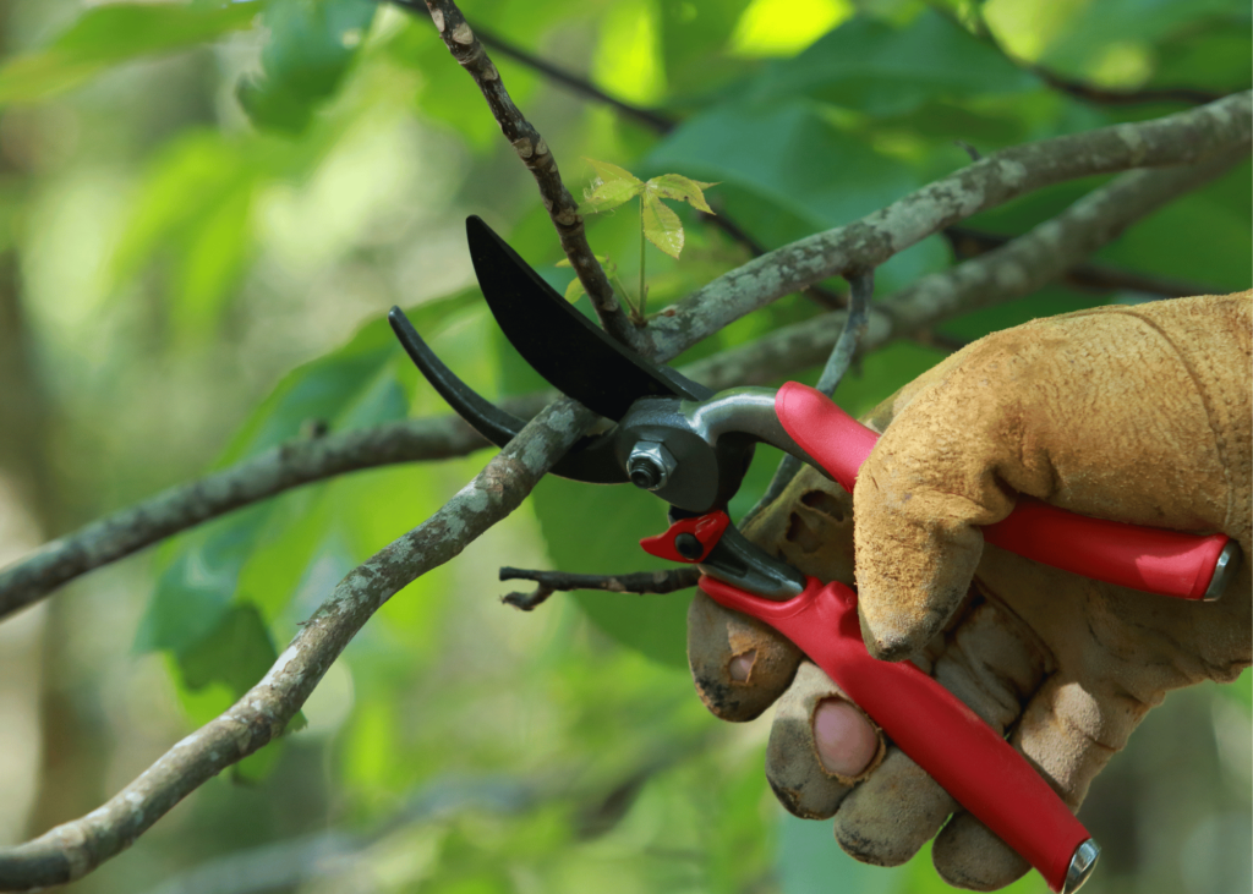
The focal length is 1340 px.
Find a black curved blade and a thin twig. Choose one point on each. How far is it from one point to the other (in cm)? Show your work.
Black curved blade: at (567, 334), depth ≈ 31.7 cm
Thin twig: at (829, 376), depth ≈ 34.5 cm
Offset in the image plane ≈ 6.7 cm
Depth offset = 34.5 − 31.7 = 2.8 cm
Total distance = √(offset in the image plane² + depth offset²) = √(6.7² + 2.8²) = 7.3 cm
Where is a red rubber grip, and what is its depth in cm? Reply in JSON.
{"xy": [1030, 517], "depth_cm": 29.1}
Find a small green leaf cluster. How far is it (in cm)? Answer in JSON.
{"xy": [649, 217], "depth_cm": 30.9}
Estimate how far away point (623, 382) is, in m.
0.32
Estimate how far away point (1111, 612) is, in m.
0.30
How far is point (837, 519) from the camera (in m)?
0.33
